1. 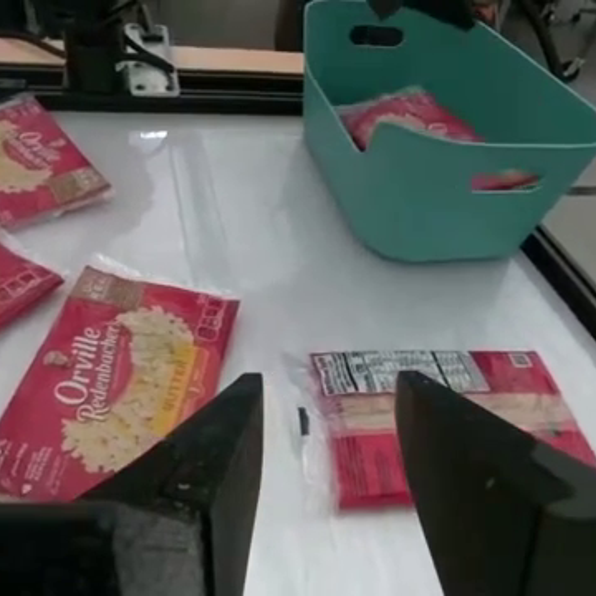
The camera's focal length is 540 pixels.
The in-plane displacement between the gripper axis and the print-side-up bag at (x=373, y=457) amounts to four centimetres right and thirteen centimetres down.
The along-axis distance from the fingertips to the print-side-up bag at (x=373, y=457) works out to fifteen centimetres.
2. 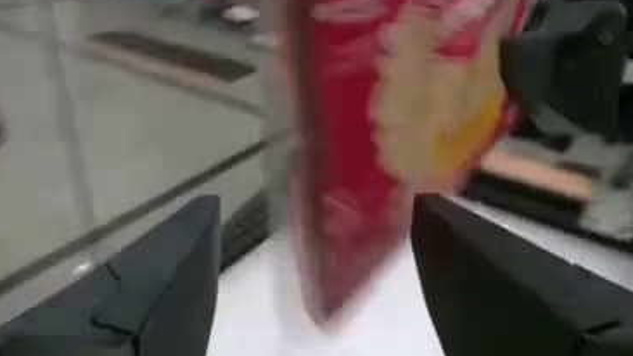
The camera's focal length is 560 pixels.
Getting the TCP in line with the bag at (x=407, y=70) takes three centimetres right and two centimetres up.
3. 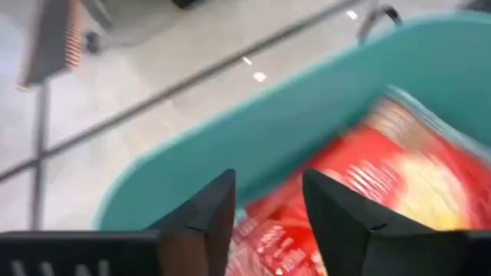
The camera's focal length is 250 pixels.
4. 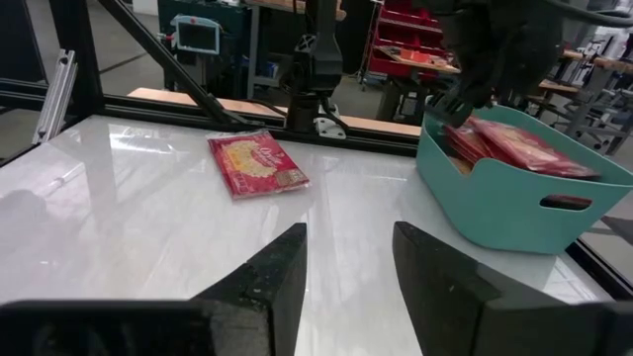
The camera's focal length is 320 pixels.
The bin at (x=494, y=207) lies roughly thirty-one centimetres from the fingertips.
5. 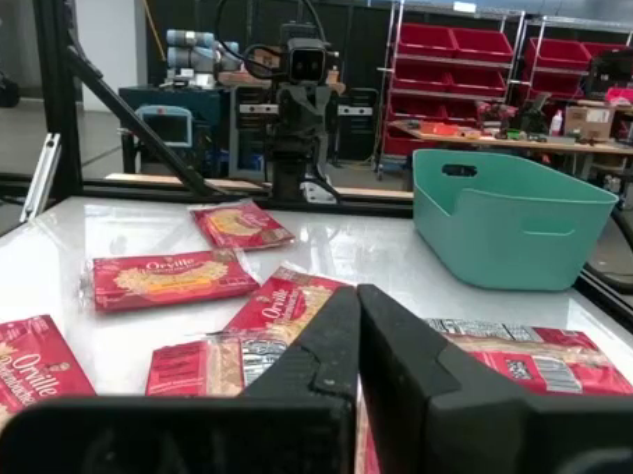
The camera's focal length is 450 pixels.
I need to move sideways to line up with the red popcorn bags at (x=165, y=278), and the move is sixteen centimetres left.
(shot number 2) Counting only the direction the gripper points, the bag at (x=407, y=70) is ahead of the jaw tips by four centimetres.
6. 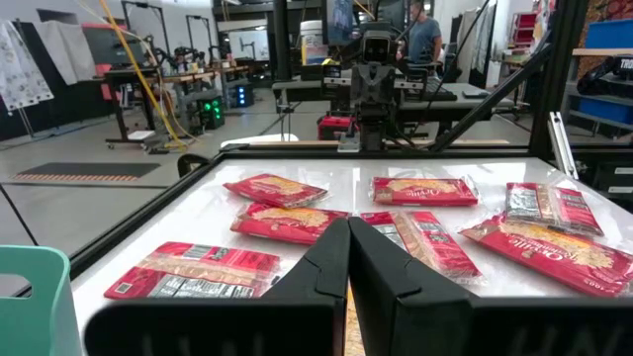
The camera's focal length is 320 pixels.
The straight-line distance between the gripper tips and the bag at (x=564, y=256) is thirty-five centimetres.
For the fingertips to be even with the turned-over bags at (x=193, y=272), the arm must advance twenty centimetres.
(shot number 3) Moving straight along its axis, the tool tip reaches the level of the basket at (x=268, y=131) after eight centimetres.
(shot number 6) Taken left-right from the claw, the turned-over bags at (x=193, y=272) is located fifteen centimetres left.
